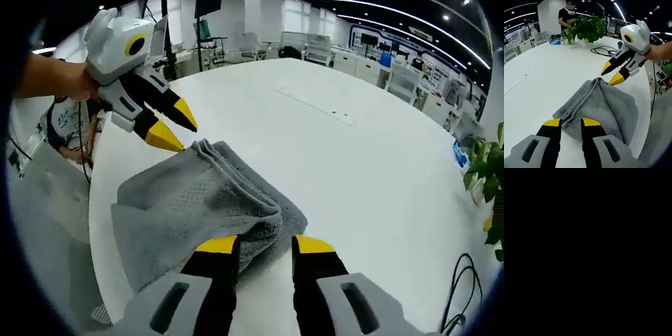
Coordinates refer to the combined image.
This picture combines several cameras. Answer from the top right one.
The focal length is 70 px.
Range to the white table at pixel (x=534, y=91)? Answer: Approximately 229 mm.
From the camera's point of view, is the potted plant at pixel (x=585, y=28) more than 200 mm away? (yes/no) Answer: yes
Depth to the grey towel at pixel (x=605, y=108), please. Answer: I'd estimate 180 mm.
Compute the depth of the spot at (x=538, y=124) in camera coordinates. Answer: 149 mm from the camera.
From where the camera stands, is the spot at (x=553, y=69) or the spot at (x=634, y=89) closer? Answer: It's the spot at (x=634, y=89).
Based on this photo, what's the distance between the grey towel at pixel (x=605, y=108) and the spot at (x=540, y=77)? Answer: Straight line: 293 mm.
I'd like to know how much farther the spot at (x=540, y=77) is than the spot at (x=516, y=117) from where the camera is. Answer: Estimated 146 mm.
